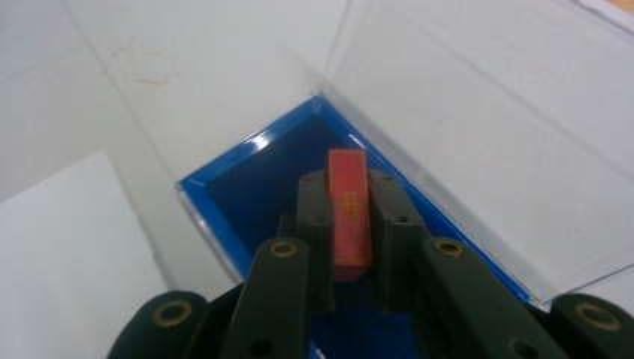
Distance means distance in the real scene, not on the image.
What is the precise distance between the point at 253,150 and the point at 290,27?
10.8 centimetres

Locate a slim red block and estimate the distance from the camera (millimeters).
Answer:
(349,205), 91 millimeters

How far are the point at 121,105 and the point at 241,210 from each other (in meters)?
0.110

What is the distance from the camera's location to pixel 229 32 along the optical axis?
21.5 centimetres

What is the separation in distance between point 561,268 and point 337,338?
0.107 m

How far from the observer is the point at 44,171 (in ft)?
0.558

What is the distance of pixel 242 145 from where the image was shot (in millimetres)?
155

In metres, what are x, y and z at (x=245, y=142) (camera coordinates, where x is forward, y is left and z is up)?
(0.156, 0.034, 0.017)

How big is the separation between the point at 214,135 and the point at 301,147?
55mm

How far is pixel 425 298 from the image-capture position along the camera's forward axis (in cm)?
6.8

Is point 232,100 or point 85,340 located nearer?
point 85,340

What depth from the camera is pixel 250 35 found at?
0.701 feet

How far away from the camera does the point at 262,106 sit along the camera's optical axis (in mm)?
187

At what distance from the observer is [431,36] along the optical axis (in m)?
0.210

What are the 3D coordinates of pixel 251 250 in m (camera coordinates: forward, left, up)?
(0.134, 0.027, -0.030)

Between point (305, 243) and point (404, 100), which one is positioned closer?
point (305, 243)

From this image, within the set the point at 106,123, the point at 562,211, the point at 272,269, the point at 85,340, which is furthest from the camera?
the point at 106,123

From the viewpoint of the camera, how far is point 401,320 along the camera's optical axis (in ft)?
0.401
